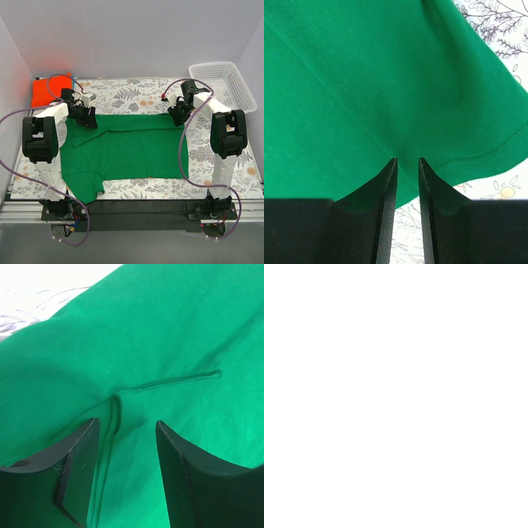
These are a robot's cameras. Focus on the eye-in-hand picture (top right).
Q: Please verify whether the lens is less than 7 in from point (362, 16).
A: yes
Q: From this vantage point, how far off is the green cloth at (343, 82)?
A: Somewhere near 15.4 cm.
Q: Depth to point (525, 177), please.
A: Maybe 16.9 cm.
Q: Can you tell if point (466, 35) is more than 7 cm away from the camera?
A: yes
